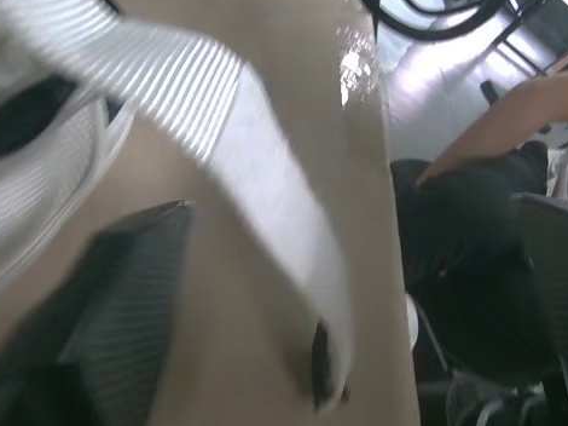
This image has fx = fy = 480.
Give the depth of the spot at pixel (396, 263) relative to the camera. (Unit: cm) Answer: 19.9 cm from the camera.
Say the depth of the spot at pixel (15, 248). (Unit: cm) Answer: It's about 11.0 cm away.
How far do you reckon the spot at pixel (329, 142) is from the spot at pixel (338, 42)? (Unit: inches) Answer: About 3.5 in.
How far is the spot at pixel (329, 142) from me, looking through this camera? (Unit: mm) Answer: Somewhere near 218 mm.
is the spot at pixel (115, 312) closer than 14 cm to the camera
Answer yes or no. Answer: yes
